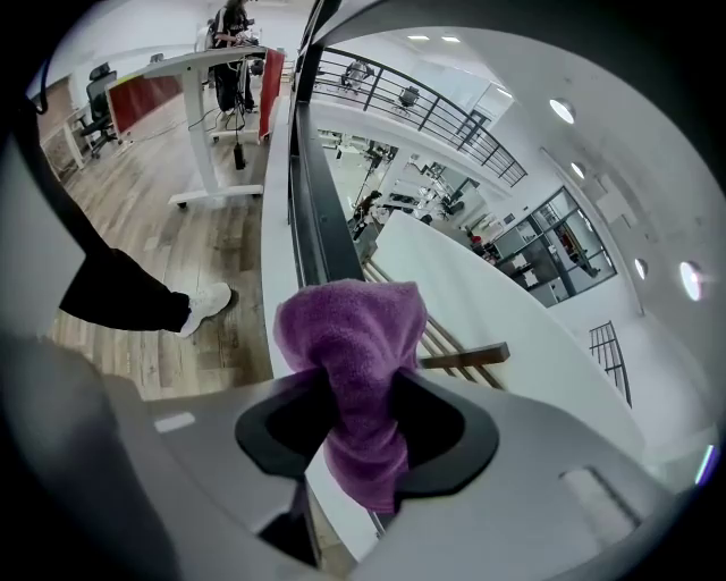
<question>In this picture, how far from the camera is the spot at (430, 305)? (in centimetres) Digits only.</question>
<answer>203.5</answer>
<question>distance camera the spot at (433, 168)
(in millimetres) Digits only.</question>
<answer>6947</answer>
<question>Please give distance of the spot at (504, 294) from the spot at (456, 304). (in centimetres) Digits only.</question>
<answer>52.2</answer>
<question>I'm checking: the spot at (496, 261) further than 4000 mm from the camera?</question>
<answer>yep</answer>
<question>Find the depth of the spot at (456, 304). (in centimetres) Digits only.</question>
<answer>169.8</answer>
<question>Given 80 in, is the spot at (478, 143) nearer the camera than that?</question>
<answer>nope</answer>
